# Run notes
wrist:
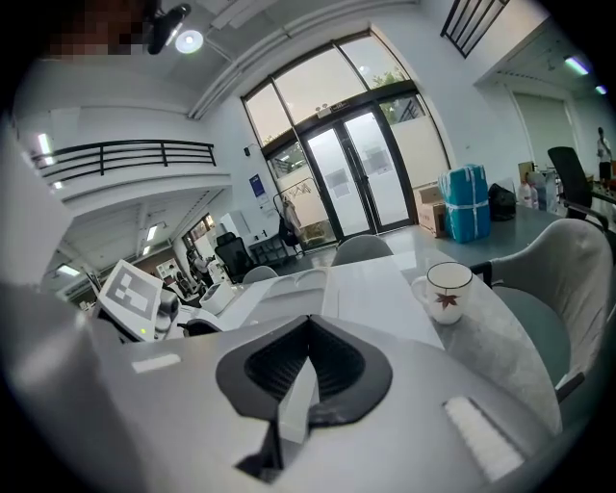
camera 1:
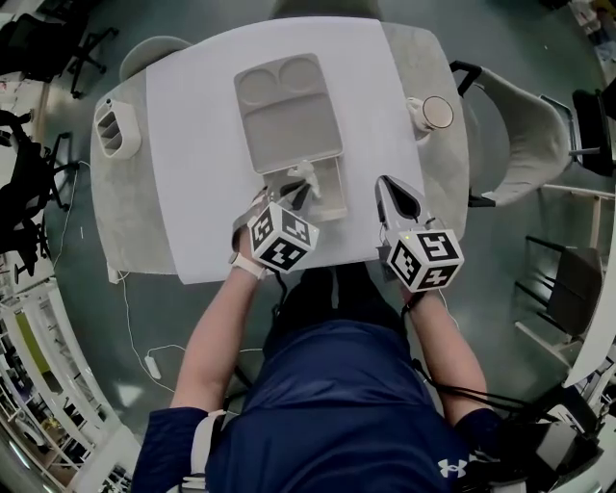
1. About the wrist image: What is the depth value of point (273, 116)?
approx. 2.44 m
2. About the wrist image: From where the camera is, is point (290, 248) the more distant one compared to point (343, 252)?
yes
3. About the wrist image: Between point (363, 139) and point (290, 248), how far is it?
approx. 2.61 m
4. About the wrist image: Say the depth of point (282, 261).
approx. 3.02 m
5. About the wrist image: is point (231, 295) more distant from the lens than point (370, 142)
no
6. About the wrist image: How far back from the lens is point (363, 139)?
approx. 2.15 m
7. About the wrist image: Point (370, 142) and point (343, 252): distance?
approx. 2.46 m
